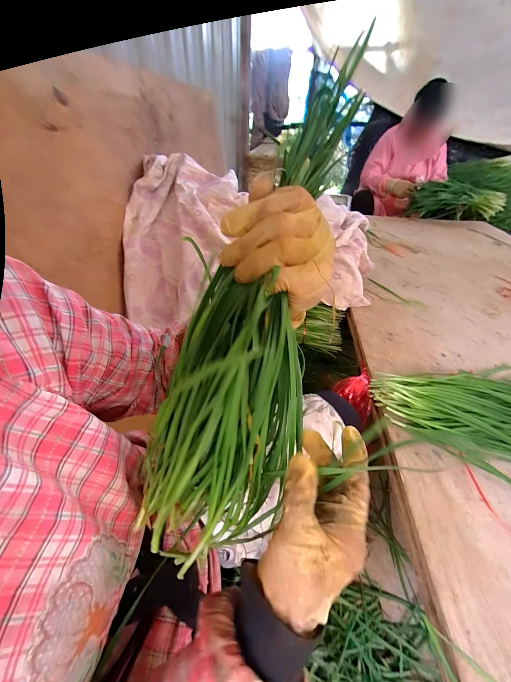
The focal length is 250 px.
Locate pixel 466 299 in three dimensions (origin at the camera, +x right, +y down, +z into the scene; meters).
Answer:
(0.650, -0.128, 0.767)

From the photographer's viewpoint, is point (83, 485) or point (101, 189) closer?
point (83, 485)

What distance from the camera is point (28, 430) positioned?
188 mm

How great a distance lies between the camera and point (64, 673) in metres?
0.169

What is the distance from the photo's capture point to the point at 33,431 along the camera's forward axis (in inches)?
7.52

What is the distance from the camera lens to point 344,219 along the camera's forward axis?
0.725 m

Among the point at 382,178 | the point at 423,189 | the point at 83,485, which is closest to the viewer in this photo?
the point at 83,485

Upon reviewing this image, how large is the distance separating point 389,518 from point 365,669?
28.6 centimetres

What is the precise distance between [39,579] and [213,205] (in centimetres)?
82.7

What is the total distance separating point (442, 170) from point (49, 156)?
6.166ft

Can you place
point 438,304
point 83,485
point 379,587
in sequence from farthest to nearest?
1. point 438,304
2. point 379,587
3. point 83,485

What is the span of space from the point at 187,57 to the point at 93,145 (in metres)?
0.857

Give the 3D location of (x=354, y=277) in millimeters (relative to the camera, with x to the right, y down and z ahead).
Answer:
(268, -172, 672)

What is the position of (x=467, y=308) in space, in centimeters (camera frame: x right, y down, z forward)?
(61.9, -9.4, 72.8)

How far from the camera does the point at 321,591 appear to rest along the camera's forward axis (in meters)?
0.165

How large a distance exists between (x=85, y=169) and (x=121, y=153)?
0.531ft

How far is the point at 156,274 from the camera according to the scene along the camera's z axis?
2.504ft

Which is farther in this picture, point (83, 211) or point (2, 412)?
point (83, 211)

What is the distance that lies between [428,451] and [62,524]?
476 millimetres

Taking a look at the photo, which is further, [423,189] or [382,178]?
[382,178]

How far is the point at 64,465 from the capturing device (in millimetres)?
207

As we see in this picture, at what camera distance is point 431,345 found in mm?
600

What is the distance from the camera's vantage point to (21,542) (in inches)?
6.64
